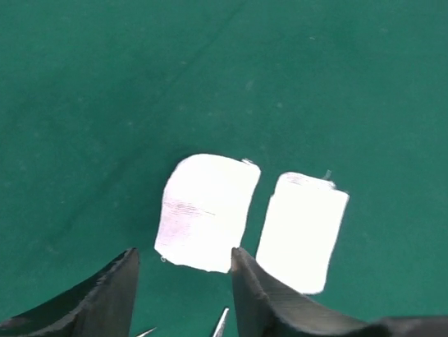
Prompt: Relative to the hand, does the green cloth at pixel (72, 102) fall on the left or right?
Response: left

Prompt: What's the distance from my viewpoint to the green cloth at pixel (72, 102)? Measure in metres. No need to be exact. Digits only.
Response: 0.15

